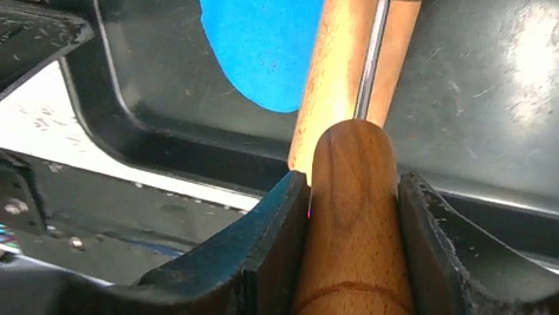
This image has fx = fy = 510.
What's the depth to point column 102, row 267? I'd estimate 46.8 cm.
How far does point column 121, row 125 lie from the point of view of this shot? I'd estimate 34.9 cm.
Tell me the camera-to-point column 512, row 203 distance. Roughly 26.3 cm from the viewpoint.
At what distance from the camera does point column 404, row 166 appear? Roughly 28.0 cm from the viewpoint.
